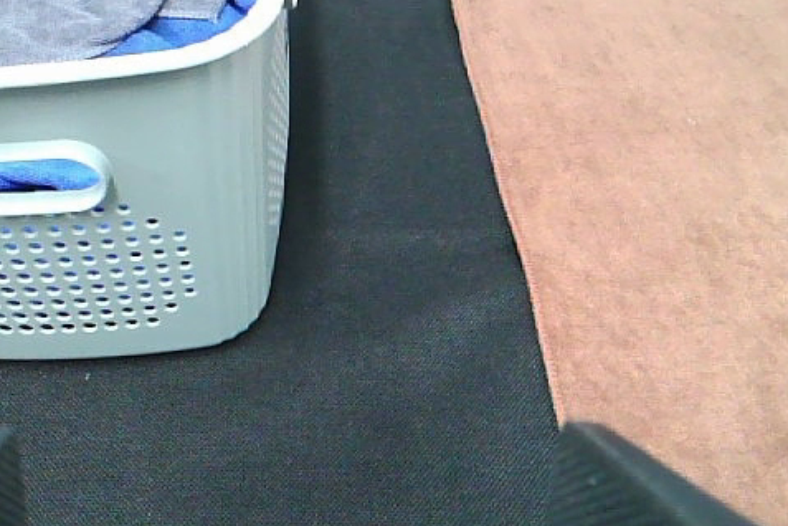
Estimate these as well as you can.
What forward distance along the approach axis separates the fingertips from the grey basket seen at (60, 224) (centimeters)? 22.1
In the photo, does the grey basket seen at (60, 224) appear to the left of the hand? Yes
